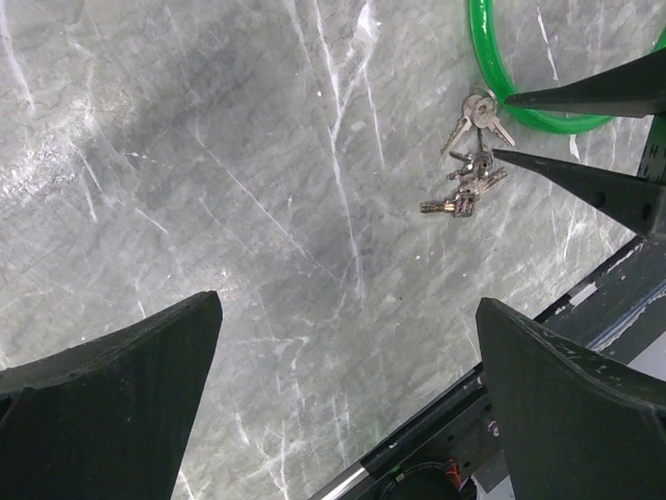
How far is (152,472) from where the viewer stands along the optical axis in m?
0.108

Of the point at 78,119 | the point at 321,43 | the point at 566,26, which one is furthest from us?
the point at 566,26

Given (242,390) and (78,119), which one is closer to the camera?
(78,119)

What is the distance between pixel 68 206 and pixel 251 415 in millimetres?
167

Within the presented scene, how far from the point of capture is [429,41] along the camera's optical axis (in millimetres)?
264

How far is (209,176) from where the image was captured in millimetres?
248

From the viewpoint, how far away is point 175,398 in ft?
0.392

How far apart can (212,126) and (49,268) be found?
4.30 inches

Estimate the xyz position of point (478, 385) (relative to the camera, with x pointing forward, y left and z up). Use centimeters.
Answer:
(36.5, -12.1, -11.3)

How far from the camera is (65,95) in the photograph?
0.217 metres

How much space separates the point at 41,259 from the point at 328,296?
0.157 meters

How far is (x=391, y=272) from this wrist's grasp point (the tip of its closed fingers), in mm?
159

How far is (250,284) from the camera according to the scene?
0.274m

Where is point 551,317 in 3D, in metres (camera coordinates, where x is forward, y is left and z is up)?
(0.370, -0.187, -0.058)

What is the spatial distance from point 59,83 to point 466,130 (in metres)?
0.227

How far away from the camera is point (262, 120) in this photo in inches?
9.76

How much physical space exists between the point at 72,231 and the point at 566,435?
0.777 feet

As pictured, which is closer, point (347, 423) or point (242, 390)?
point (242, 390)

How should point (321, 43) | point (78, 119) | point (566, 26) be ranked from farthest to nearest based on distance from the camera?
1. point (566, 26)
2. point (321, 43)
3. point (78, 119)

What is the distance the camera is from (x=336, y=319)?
0.988ft

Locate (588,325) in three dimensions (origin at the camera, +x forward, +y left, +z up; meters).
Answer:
(0.388, -0.231, -0.068)

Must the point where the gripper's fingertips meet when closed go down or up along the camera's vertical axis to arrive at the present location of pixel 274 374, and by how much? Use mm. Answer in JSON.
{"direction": "down", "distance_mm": 63}

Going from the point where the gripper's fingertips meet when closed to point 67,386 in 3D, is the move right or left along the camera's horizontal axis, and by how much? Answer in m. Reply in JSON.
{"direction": "left", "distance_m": 0.050}

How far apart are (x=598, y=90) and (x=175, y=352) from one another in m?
0.208

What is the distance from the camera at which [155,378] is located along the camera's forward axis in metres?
0.109

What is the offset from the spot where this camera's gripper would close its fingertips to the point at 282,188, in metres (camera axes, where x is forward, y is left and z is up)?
(0.113, 0.034, 0.054)

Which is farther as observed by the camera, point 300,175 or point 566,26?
point 566,26
